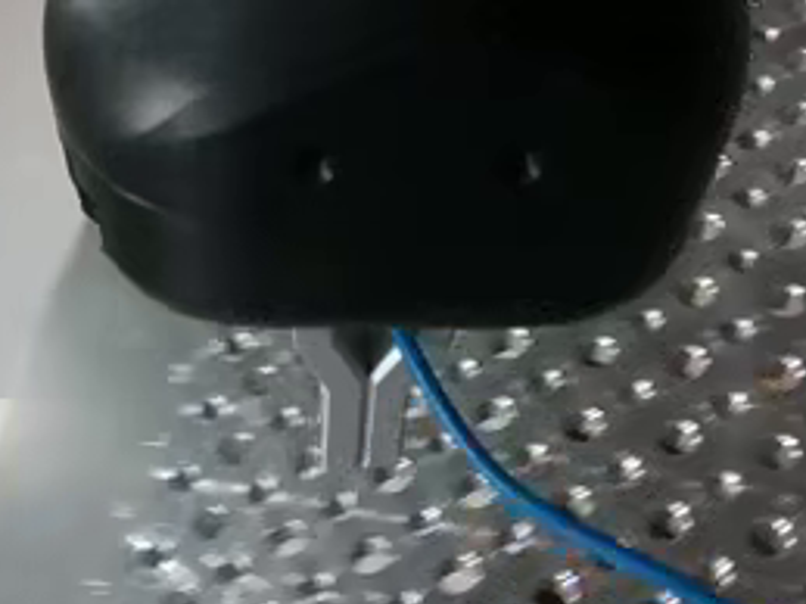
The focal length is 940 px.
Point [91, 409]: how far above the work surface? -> Measured up from the work surface, point [91, 409] is at 0.0 cm.
